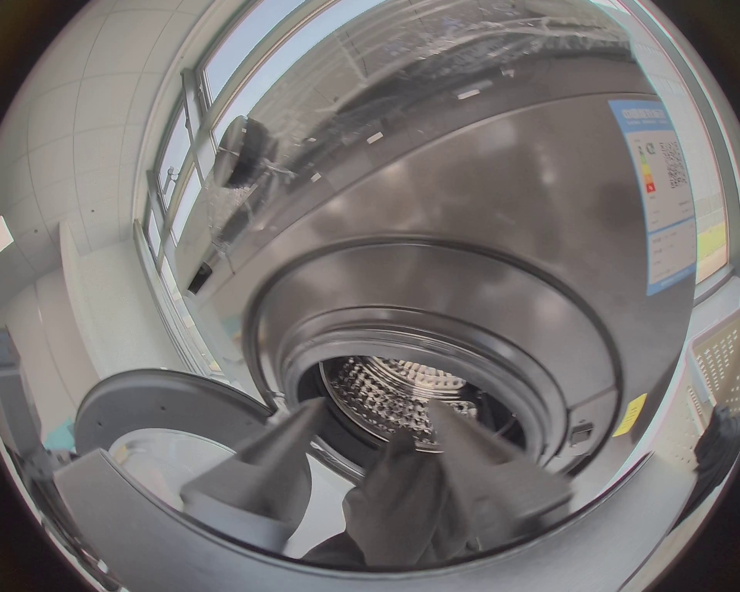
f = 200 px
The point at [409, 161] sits 0.087m from the camera.
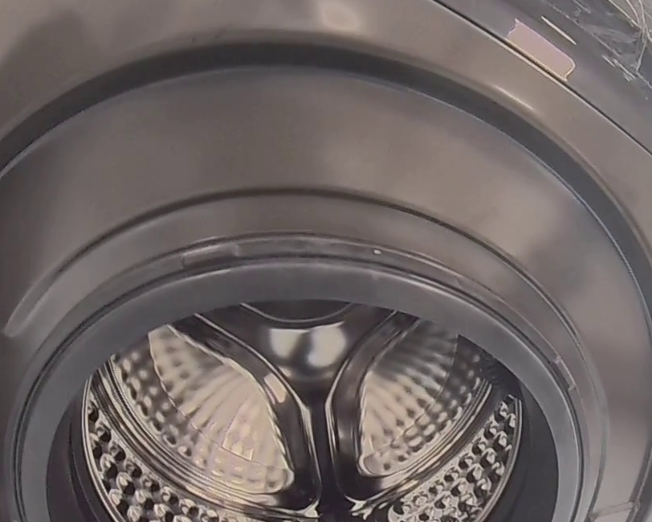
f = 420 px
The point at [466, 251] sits 0.167m from the camera.
